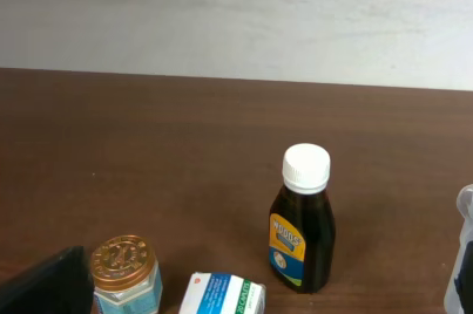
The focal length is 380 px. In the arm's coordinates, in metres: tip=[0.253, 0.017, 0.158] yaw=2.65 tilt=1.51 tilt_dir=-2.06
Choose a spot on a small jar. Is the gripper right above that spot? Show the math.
Small jar: at (126, 271)
Going straight down, the gripper lands: below the picture
Error right in the picture ≈ -0.091 m
Error up in the picture ≈ 0.095 m
Picture right, in the arm's axes = (cos(yaw), sin(yaw)) = (cos(2.65), sin(2.65)) = (-0.882, 0.472)
Picture up, in the arm's axes = (-sin(yaw), cos(yaw)) = (-0.472, -0.882)
Move = error right × picture right + error up × picture up = -0.091 × (-0.882, 0.472) + 0.095 × (-0.472, -0.882) = (0.035, -0.127) m
Target = tip + move = (0.253, 0.017) + (0.035, -0.127) = (0.288, -0.110) m
Length of the move = √(0.035² + (-0.127)²) = 0.132 m
Lined up (within 0.02 m)? 0.132 ≥ 0.02, so no
